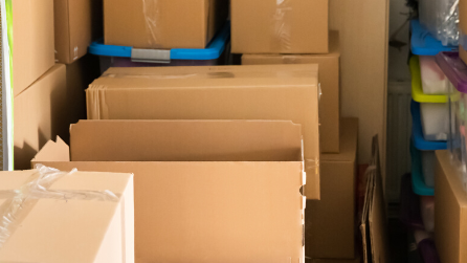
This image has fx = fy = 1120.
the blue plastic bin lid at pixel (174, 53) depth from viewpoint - 3.19 meters
